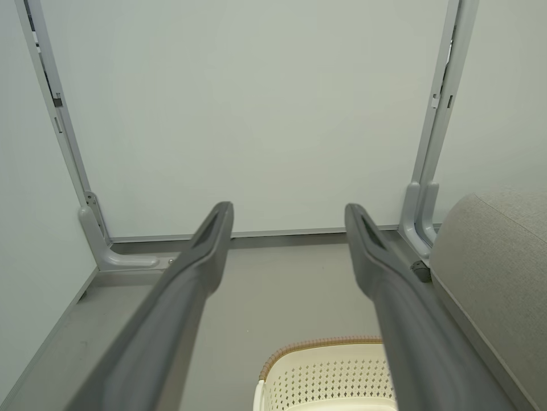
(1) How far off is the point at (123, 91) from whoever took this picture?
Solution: 26.3 inches
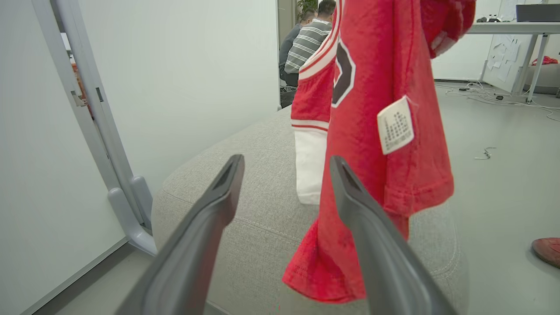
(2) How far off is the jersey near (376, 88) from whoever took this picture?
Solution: 5.1 inches
